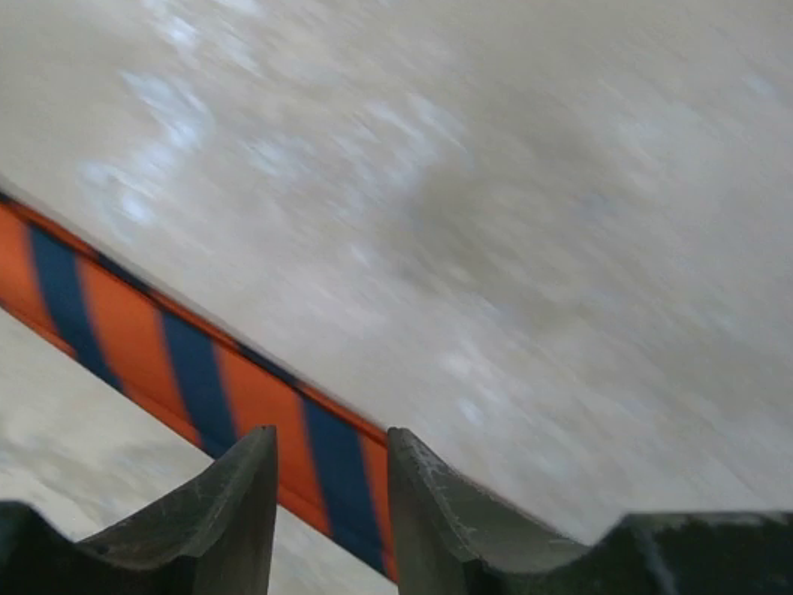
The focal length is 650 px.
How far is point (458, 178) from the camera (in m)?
0.20
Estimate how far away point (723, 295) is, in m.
0.19
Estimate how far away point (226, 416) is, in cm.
23.2
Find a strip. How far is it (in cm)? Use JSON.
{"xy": [202, 379], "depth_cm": 23.0}
